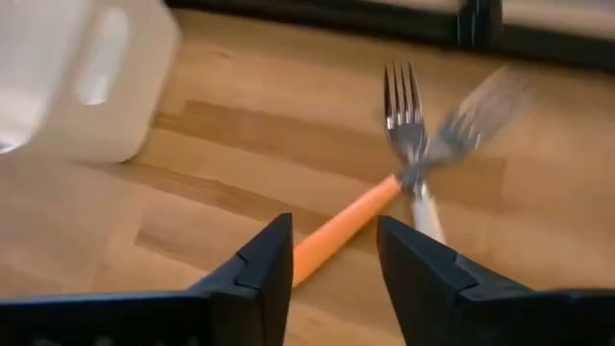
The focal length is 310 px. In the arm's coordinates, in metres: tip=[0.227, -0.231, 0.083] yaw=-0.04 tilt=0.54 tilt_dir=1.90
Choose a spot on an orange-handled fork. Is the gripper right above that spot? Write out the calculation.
Orange-handled fork: pixel (370, 208)
Where the gripper would land: (359, 222)
Error right in the image ≈ 0.008 m
Error up in the image ≈ 0.008 m
Image right, in the arm's axes = (cos(yaw), sin(yaw)) = (cos(-0.04), sin(-0.04)) = (0.999, -0.040)
Image up, in the arm's axes = (-sin(yaw), cos(yaw)) = (0.040, 0.999)
Move = error right × image right + error up × image up = 0.008 × (0.999, -0.040) + 0.008 × (0.040, 0.999) = (0.008, 0.008) m
Target = tip + move = (0.227, -0.231) + (0.008, 0.008) = (0.235, -0.223) m
Distance to move = √(0.008² + 0.008²) = 0.011 m
Lined up (within 0.02 m)? 0.011 < 0.02, so yes
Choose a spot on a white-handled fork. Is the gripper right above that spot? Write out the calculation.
White-handled fork: pixel (428, 217)
Where the gripper would land: (359, 222)
Error right in the image ≈ 0.043 m
Error up in the image ≈ 0.003 m
Image right, in the arm's axes = (cos(yaw), sin(yaw)) = (cos(-0.04), sin(-0.04)) = (0.999, -0.040)
Image up, in the arm's axes = (-sin(yaw), cos(yaw)) = (0.040, 0.999)
Move = error right × image right + error up × image up = 0.043 × (0.999, -0.040) + 0.003 × (0.040, 0.999) = (0.043, 0.001) m
Target = tip + move = (0.227, -0.231) + (0.043, 0.001) = (0.270, -0.230) m
Distance to move = √(0.043² + 0.001²) = 0.043 m
Lined up (within 0.02 m)? 0.043 ≥ 0.02, so no
